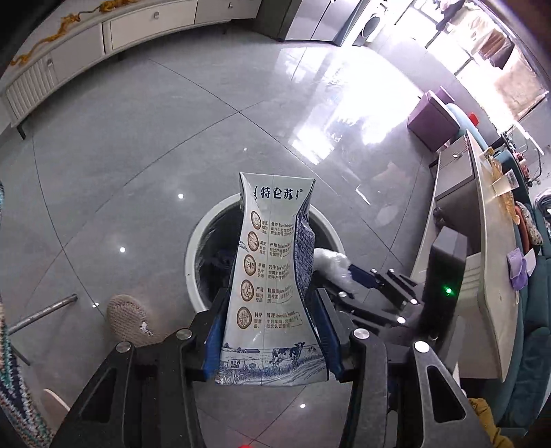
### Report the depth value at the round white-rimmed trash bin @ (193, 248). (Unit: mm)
It's roughly 272 millimetres from the lens.

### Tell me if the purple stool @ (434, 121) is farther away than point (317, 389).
yep

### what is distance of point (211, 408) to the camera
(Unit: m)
Its depth is about 0.407 metres.

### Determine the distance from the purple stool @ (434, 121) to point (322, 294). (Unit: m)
Around 1.634 metres, point to point.

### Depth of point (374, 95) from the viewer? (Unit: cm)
About 117.5 centimetres from the camera.

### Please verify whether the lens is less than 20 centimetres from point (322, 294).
yep

